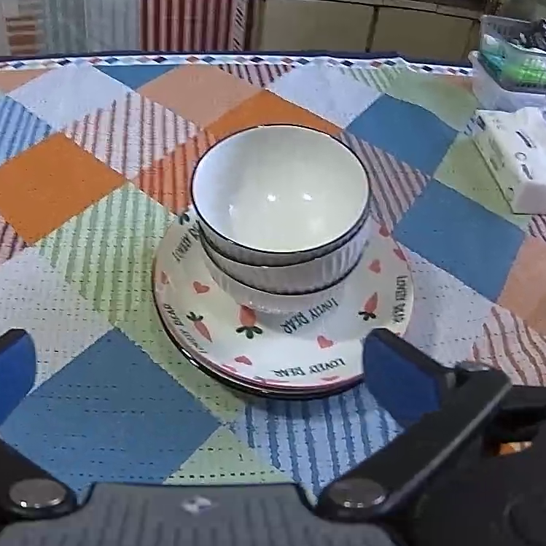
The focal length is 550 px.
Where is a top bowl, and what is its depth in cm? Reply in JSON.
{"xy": [273, 194], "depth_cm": 38.0}
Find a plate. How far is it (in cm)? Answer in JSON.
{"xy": [305, 351], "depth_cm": 37.9}
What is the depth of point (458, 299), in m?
0.44
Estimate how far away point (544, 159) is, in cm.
51.3
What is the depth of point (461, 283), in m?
0.46
